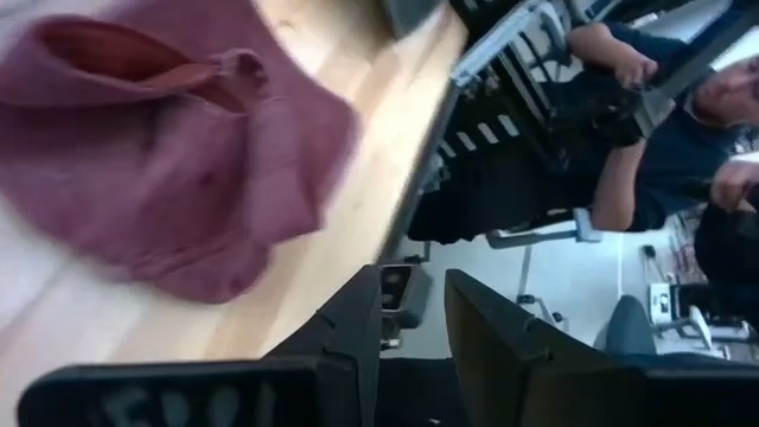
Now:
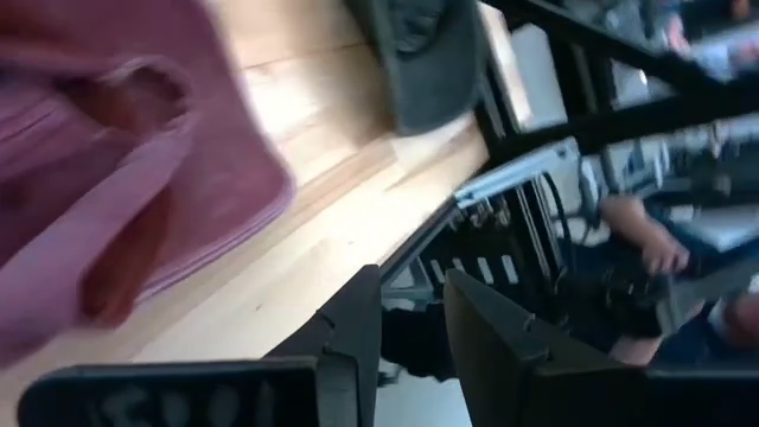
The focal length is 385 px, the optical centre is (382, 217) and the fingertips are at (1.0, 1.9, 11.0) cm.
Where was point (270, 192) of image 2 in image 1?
[342, 121]
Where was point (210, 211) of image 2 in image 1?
[314, 146]
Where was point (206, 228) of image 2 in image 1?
[320, 157]
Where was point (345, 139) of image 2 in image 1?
[361, 59]
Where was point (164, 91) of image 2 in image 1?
[242, 68]
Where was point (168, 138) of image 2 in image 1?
[275, 102]
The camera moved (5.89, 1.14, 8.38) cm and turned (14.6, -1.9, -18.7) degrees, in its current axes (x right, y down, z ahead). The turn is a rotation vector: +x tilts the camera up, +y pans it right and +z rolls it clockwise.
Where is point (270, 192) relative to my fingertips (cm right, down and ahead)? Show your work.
In image 1: (342, 121)
Lens distortion: small
Without the rotation = (342, 121) rotated by (-14.6, 1.9, 18.7) degrees = (372, 214)
Disparity in x = 372 − 270 = 102 px
Pixels from centre = 372 − 382 = -10 px
Depth = (focal length × move right − pixels from centre × move ahead) / disparity = (385 × 5.89 − (-10) × 8.38) / 102 = (2267.65 − (-83.8)) / 102 = 2351.45 / 102 = 23.1 cm
Right of the camera = (x − centre x) × depth / focal length = (270 − 382) × 23.1 / 385 = -6.7 cm
Down from the camera = (y − centre y) × depth / focal length = (192 − 217) × 23.1 / 385 = -1.5 cm
From the fingertips = (right, down, depth) − fingertips = (-6.7, -1.5, 23.1) − (1.0, 1.9, 11.0) = (-7.7, -3.4, 12.1) cm
Between the fingers? no
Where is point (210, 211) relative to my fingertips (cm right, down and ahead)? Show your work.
In image 1: (314, 146)
Lens distortion: small
Without the rotation = (314, 146) rotated by (-14.6, 1.9, 18.7) degrees = (338, 228)
Disparity in x = 338 − 210 = 128 px
Pixels from centre = 338 − 382 = -44 px
Depth = (focal length × move right − pixels from centre × move ahead) / disparity = (385 × 5.89 − (-44) × 8.38) / 128 = (2267.65 − (-368.72)) / 128 = 2636.37 / 128 = 20.6 cm
Right of the camera = (x − centre x) × depth / focal length = (210 − 382) × 20.6 / 385 = -9.2 cm
Down from the camera = (y − centre y) × depth / focal length = (211 − 217) × 20.6 / 385 = -0.3 cm
From the fingertips = (right, down, depth) − fingertips = (-9.2, -0.3, 20.6) − (1.0, 1.9, 11.0) = (-10.2, -2.2, 9.6) cm
Between the fingers? no
